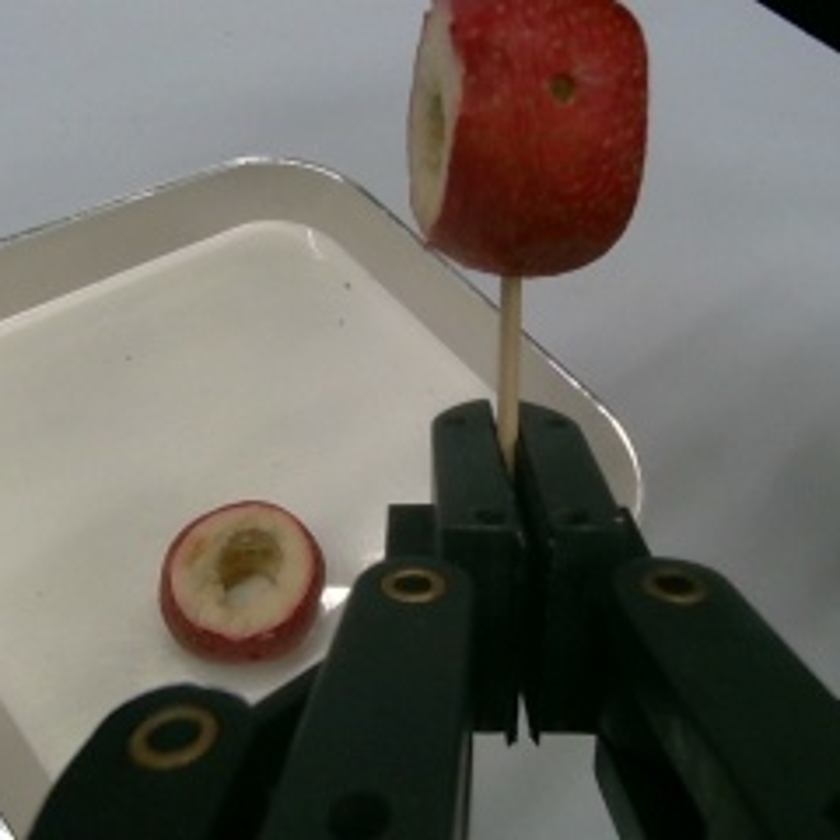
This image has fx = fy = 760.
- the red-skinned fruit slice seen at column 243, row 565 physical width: 1.2 inches
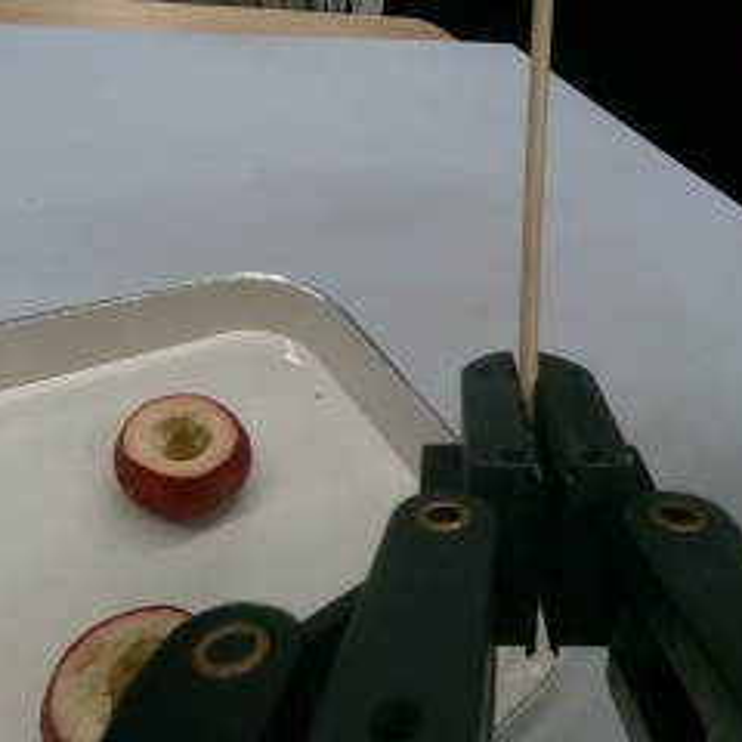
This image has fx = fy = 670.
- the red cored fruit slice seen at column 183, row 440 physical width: 1.2 inches
